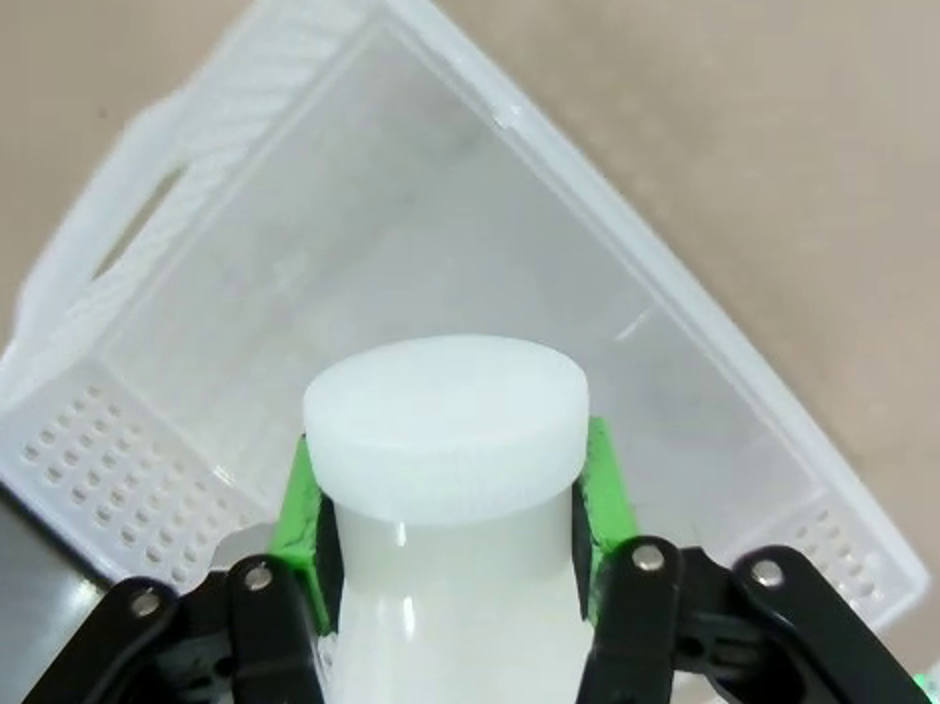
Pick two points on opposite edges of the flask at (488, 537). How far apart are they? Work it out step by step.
Real size ≈ 4.2 cm
Edge pixels: (338, 539), (570, 536)
Apparent size = √((570 − 338)² + (539 − 536)²) = 232 px
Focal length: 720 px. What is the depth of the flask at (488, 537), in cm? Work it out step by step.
Distance from the camera = focal length × real size ÷ apparent size = 720 × 4.2 ÷ 232 = 13.0 cm
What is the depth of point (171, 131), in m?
0.181
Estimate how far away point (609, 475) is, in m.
0.129
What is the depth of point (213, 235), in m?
0.264
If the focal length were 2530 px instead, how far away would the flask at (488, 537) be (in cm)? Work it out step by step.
Distance from the camera = focal length × real size ÷ apparent size = 2530 × 4.2 ÷ 232 = 45.8 cm
